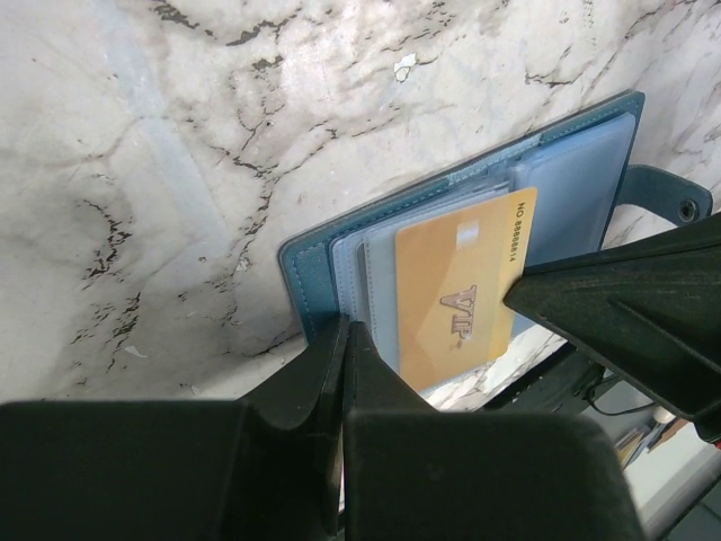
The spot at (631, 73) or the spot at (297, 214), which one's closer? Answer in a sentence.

In the depth comparison of the spot at (297, 214) and the spot at (631, 73), the closer one is the spot at (297, 214).

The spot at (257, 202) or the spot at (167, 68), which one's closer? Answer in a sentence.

In the depth comparison of the spot at (167, 68) and the spot at (257, 202), the closer one is the spot at (167, 68).

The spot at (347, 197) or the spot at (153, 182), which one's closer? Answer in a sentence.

In the depth comparison of the spot at (153, 182) and the spot at (347, 197), the closer one is the spot at (153, 182).

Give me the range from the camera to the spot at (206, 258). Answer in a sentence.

The distance from the camera to the spot at (206, 258) is 4.4 in.

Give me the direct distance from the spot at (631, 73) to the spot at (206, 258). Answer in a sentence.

The distance separating the spot at (631, 73) and the spot at (206, 258) is roughly 6.8 in.

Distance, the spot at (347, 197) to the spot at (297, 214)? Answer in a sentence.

From the spot at (347, 197) to the spot at (297, 214) it is 0.6 in.

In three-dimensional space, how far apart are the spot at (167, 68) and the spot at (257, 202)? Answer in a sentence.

The distance of the spot at (167, 68) from the spot at (257, 202) is about 1.4 in.

